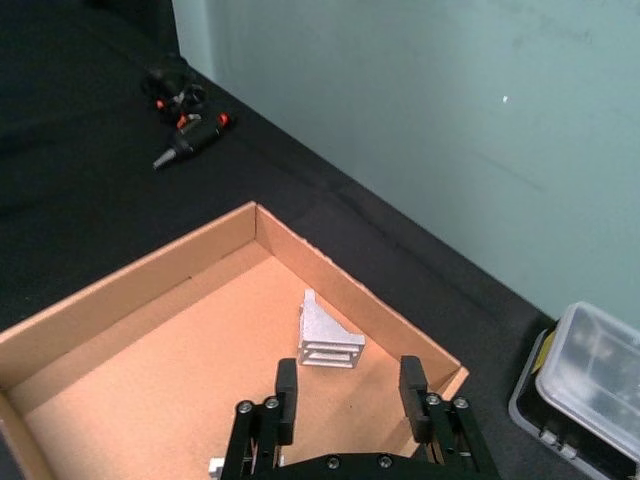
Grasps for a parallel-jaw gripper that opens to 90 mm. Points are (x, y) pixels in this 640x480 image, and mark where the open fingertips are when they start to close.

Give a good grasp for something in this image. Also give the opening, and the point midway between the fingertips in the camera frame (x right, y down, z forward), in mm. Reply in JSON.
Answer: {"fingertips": [[283, 298], [349, 392]], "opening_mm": 83, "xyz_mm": [-4, 71, 274]}

